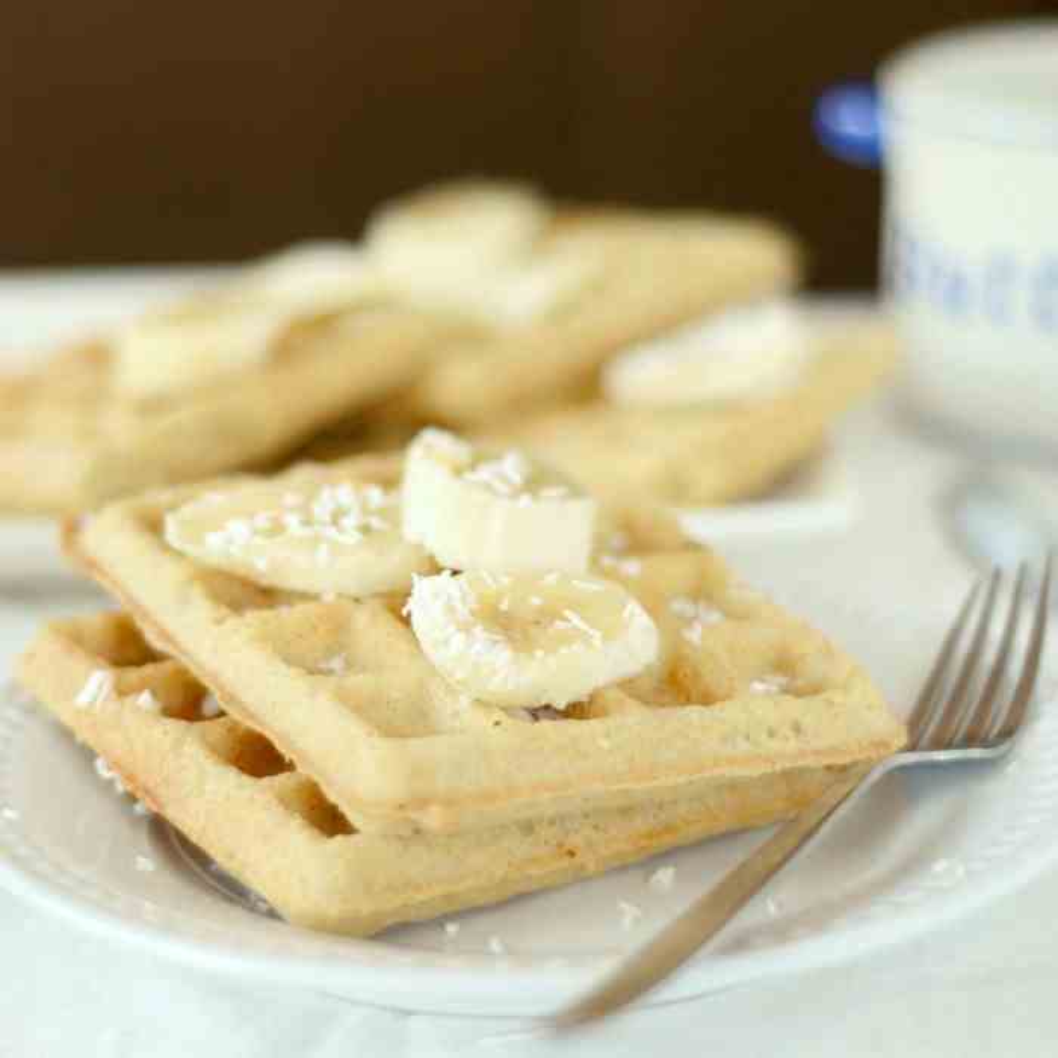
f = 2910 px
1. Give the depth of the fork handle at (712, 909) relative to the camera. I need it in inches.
16.0
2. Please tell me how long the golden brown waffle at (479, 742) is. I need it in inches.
5.0
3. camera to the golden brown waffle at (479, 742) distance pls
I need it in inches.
16.2
